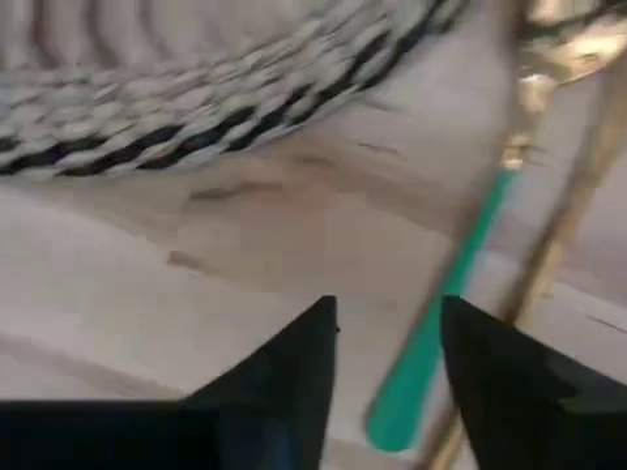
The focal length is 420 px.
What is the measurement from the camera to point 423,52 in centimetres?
13.3

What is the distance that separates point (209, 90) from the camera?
0.14 m

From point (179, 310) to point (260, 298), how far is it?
1.14 inches

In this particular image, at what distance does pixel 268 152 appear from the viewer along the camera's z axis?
0.467 ft

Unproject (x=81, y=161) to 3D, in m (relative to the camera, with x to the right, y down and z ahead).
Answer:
(-0.074, -0.024, 0.143)

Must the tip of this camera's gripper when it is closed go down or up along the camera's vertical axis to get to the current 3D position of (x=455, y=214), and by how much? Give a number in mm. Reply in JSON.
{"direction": "up", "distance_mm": 26}

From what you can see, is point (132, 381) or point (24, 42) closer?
point (24, 42)

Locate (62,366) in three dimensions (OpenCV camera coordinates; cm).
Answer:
(-9.1, 4.8, 16.0)

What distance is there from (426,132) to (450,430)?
0.12 m

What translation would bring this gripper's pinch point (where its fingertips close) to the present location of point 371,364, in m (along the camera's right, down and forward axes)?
(0.002, 0.030, 0.050)

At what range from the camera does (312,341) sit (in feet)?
0.25

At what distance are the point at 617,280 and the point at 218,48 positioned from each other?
16.1cm

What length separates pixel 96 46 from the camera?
134 millimetres

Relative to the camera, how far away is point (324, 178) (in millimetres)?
144

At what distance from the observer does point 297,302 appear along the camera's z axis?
153 mm

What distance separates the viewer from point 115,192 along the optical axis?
0.15 meters

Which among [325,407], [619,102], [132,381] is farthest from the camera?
[132,381]

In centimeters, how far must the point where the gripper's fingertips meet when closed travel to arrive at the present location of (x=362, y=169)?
5.4

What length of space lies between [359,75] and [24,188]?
0.380 feet

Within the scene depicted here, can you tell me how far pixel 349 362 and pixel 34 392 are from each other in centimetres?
11.6

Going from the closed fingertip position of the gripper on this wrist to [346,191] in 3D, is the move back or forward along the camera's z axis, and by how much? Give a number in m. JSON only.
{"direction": "forward", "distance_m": 0.037}

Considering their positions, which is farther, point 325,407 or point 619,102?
point 619,102

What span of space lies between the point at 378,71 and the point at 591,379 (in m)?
0.11

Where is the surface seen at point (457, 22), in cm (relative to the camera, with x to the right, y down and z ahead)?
(4.6, -6.7, 13.1)

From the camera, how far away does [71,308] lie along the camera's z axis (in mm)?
156

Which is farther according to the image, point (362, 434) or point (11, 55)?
point (362, 434)

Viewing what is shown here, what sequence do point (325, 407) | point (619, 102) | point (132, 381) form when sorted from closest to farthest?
point (325, 407), point (619, 102), point (132, 381)
